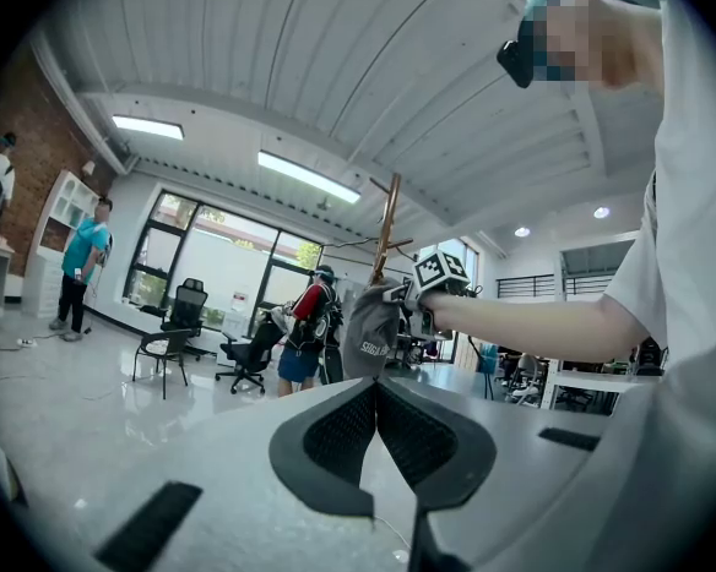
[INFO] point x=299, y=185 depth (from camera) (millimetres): 2631
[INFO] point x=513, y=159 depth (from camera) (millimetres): 1290
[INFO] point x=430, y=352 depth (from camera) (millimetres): 4744
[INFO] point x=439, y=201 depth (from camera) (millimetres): 2306
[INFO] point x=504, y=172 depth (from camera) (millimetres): 1478
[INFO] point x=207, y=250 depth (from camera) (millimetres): 3003
